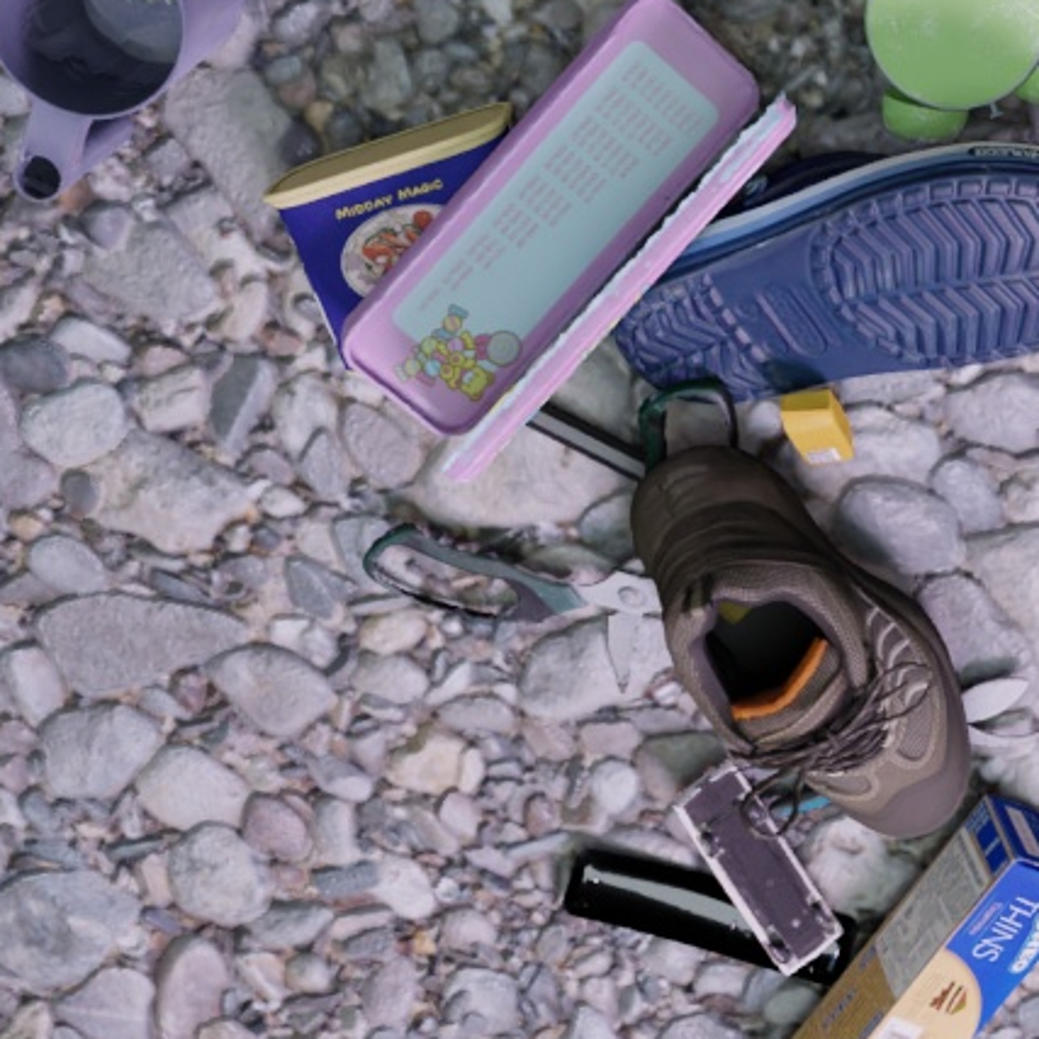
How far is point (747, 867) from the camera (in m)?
1.107
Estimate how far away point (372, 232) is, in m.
0.983
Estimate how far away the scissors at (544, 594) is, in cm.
105.7
